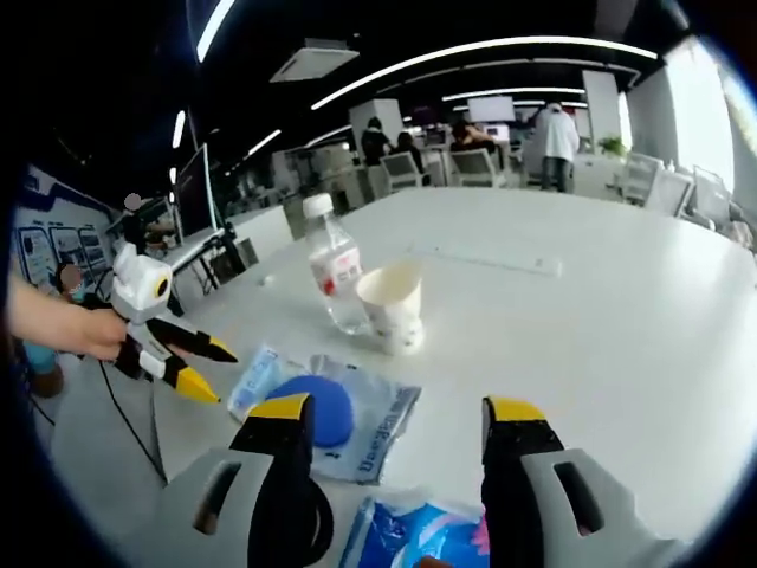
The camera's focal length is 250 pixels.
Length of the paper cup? 9.8 cm
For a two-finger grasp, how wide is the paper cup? 5.4 cm
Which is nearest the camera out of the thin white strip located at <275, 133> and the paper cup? The paper cup
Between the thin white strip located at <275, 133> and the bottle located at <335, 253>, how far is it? 574.5 cm
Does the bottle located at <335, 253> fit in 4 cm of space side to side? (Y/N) N
